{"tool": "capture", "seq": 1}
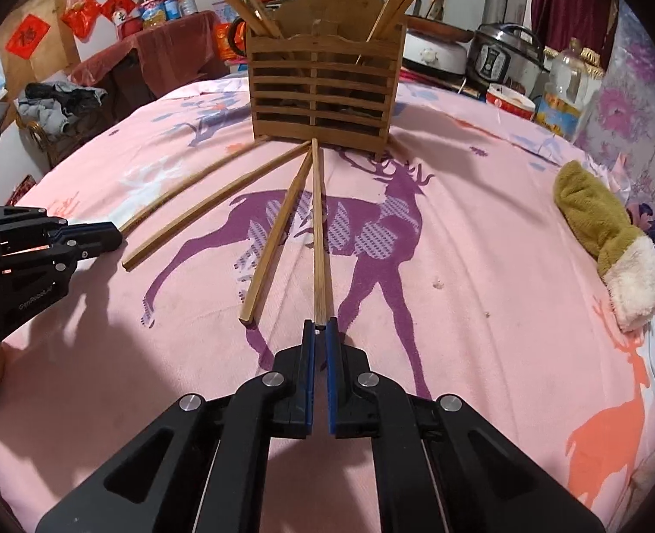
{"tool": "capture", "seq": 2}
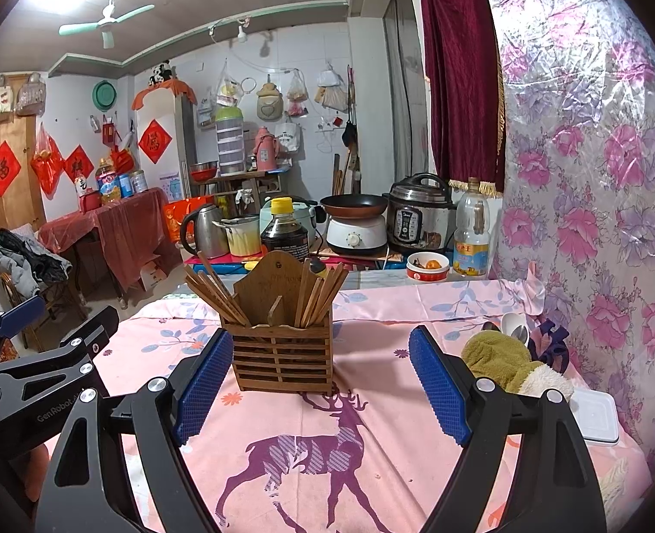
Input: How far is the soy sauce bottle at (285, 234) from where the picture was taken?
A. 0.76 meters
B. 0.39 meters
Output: B
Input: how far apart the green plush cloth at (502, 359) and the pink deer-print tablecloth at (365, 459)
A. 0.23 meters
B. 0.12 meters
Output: A
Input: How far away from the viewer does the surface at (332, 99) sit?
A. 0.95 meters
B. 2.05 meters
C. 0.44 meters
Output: B
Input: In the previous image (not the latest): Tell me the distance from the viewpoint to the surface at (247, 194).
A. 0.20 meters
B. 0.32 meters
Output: A
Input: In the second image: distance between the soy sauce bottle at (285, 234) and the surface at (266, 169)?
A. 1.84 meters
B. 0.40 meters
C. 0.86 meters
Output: A
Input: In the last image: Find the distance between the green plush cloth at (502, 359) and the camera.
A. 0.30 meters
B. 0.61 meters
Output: A
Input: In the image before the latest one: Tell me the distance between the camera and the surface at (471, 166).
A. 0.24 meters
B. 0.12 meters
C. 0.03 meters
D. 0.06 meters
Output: A
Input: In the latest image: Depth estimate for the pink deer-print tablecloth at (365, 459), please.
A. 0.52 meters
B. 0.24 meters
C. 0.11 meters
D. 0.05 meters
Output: B
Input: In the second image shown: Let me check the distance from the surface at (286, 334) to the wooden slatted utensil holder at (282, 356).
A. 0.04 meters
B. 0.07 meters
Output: A
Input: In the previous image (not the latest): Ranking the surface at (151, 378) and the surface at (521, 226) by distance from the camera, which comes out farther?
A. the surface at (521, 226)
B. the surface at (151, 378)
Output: A
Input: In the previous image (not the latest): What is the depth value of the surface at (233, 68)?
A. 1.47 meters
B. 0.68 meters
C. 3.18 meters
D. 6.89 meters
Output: A
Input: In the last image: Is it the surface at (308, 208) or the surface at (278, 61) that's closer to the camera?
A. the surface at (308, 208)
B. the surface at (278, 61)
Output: A
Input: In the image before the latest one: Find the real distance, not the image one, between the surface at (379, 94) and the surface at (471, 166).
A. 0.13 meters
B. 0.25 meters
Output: A
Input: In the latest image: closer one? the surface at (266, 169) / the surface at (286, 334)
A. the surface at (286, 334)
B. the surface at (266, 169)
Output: A
